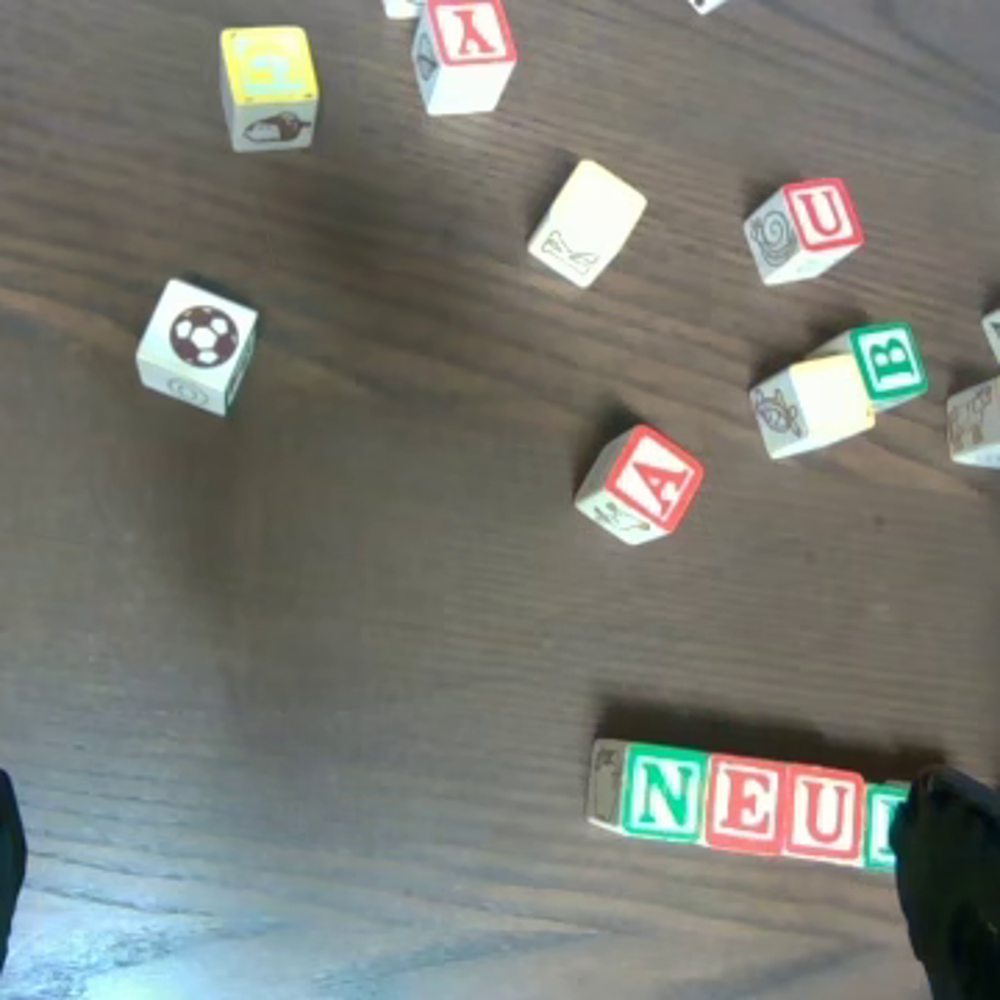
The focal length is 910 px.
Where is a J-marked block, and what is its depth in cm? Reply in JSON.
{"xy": [195, 351], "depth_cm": 28.8}
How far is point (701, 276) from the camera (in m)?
0.377
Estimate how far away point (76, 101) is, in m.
0.329
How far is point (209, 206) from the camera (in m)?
0.332
